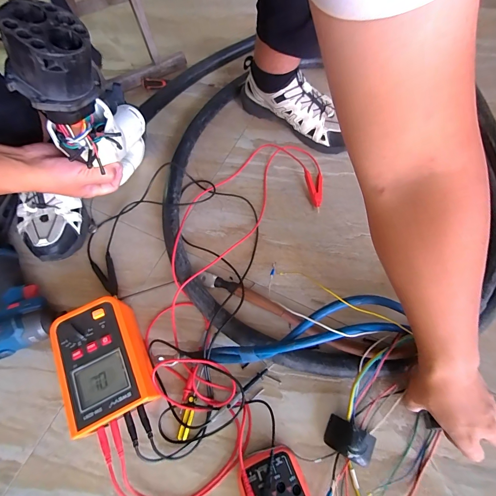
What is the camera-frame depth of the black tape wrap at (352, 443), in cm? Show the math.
Edges: (326, 426), (372, 453)
Physical span across the line of sight: about 6.9 cm
Span in pixels = sqrt((372 - 326)^2 + (453 - 426)^2) = 53 px
Focal length: about 280 px
Depth = focal length * physical span / span in pixels = 280 * 6.9 / 53 = 36.5 cm
